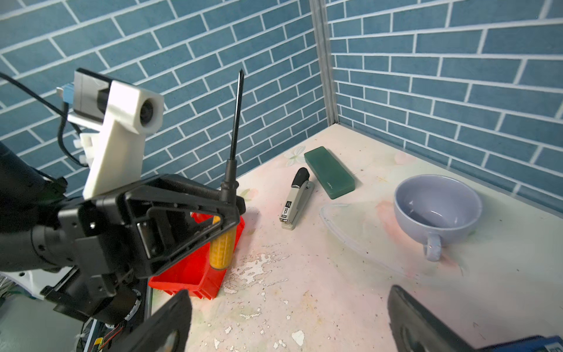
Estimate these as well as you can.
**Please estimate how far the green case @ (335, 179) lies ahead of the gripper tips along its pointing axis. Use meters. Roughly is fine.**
roughly 0.40 meters

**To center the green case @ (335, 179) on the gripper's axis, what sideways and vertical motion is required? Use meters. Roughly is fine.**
0.14 meters to the right, then 0.14 meters down

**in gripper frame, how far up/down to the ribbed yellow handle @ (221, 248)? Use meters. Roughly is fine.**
0.04 meters down

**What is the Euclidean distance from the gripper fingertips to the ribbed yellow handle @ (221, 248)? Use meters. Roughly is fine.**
roughly 0.10 meters

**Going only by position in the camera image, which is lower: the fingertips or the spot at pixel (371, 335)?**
the spot at pixel (371, 335)

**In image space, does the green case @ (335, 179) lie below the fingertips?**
no

